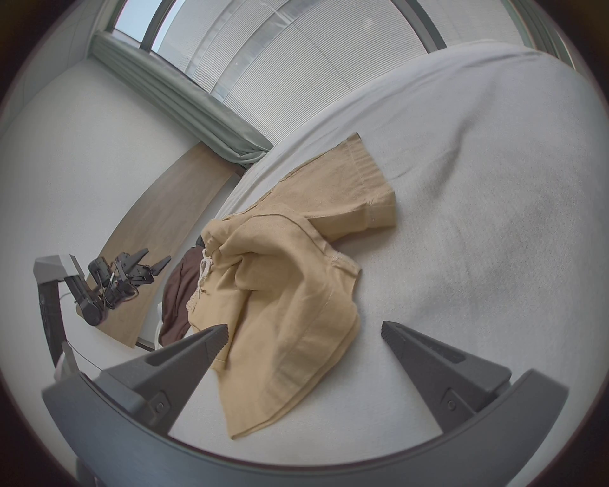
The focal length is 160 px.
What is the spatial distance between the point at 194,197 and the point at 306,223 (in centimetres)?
116.6

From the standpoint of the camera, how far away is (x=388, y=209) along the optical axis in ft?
0.348

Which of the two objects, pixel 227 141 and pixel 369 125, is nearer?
pixel 369 125

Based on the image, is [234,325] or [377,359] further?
[234,325]

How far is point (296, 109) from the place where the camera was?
3.121ft

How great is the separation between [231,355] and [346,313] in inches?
5.83

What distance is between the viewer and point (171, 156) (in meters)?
0.903

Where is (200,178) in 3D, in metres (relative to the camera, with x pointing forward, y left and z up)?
(1.016, 0.748, 0.475)

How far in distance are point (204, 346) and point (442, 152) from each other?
0.222 meters

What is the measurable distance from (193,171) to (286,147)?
0.785m

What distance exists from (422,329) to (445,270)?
1.37 inches

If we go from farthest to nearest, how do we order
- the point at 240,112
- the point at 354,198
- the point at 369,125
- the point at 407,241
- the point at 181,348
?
1. the point at 240,112
2. the point at 369,125
3. the point at 354,198
4. the point at 407,241
5. the point at 181,348

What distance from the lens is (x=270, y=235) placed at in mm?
116

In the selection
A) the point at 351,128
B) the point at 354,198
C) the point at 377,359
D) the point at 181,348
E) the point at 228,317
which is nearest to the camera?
the point at 181,348

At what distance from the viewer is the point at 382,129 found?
20.3 cm

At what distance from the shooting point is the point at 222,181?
113.2 cm

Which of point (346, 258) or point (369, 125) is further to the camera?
point (369, 125)

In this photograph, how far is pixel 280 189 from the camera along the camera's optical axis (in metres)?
0.309

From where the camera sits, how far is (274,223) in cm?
12.1

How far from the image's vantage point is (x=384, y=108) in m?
0.245

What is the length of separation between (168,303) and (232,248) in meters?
0.475

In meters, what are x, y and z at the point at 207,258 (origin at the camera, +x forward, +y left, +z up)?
(0.370, 0.241, -0.037)

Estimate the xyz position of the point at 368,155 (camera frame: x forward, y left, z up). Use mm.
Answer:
(186, -81, 112)
